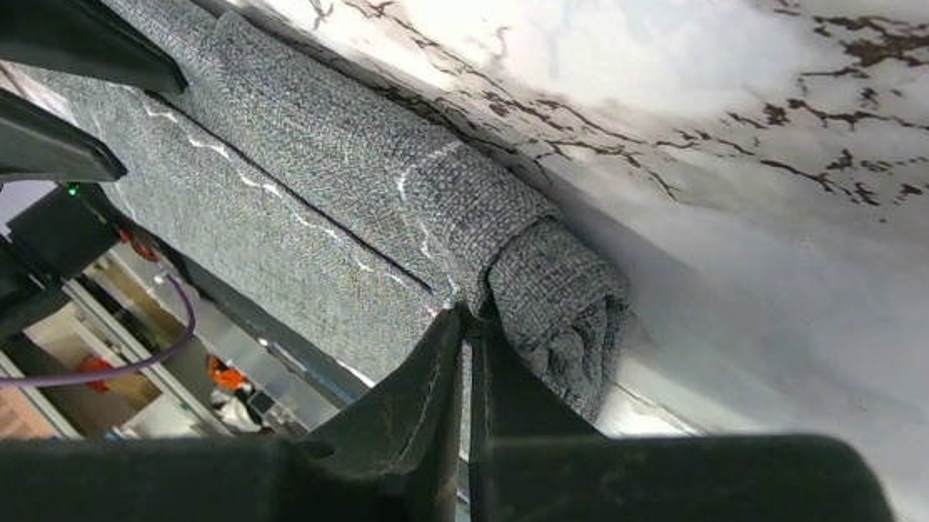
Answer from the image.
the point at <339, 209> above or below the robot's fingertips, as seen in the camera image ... above
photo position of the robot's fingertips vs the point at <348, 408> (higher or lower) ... higher
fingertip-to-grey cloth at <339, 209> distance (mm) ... 40
